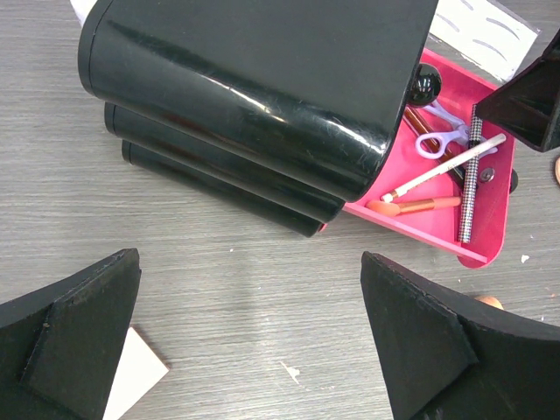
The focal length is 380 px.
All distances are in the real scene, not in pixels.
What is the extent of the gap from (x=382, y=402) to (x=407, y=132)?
252mm

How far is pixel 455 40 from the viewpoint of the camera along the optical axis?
0.486m

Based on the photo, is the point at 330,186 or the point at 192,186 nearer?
the point at 330,186

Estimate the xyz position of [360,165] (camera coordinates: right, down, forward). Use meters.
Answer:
(0.046, -0.025, 0.221)

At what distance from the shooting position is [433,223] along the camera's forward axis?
0.357 m

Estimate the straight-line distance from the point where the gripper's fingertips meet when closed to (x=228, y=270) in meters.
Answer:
0.222

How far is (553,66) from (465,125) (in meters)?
0.113

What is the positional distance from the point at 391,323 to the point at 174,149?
0.217 metres

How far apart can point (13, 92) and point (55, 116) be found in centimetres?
5.2

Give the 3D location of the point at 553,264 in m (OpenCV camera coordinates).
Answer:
(0.297, 0.060, 0.428)

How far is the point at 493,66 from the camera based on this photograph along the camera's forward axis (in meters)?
0.485

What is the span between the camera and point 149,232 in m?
0.360

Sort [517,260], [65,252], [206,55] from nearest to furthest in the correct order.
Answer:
1. [206,55]
2. [65,252]
3. [517,260]

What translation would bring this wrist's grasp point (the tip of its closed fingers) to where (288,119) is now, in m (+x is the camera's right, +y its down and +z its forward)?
(0.017, -0.070, 0.065)

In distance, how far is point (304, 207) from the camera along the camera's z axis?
0.298 m

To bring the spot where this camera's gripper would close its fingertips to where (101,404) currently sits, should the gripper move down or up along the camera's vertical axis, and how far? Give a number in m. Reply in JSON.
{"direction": "down", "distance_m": 0.039}

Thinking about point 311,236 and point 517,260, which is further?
point 517,260

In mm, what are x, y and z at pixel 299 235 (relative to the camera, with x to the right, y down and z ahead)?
(19, 26, 386)

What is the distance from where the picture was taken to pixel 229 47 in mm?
213

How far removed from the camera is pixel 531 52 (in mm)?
503

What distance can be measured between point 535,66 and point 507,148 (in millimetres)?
101

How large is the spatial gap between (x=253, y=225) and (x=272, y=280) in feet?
0.190

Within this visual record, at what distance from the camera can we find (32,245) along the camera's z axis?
338 mm

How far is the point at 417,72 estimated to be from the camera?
10.38 inches

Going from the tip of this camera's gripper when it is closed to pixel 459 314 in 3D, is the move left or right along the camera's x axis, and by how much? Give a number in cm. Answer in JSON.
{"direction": "right", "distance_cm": 5.1}

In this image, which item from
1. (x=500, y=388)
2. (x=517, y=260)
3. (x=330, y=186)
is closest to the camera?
(x=500, y=388)
